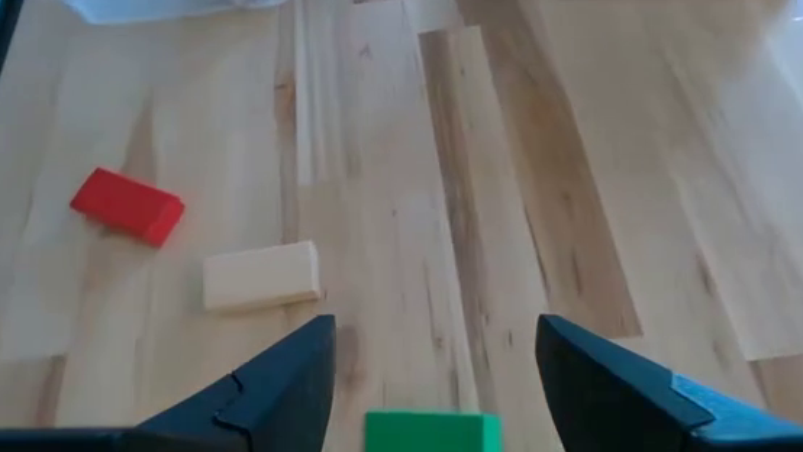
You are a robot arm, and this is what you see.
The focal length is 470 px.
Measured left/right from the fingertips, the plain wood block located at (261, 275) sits eighty-five millimetres to the left.
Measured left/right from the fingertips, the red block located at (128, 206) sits one hundred seventy-two millimetres to the left.
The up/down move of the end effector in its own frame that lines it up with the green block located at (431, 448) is one hundred two millimetres down.
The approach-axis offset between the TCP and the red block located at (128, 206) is one hundred seventy-five millimetres.
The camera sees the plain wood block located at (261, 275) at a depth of two hundred fifty-five millimetres.
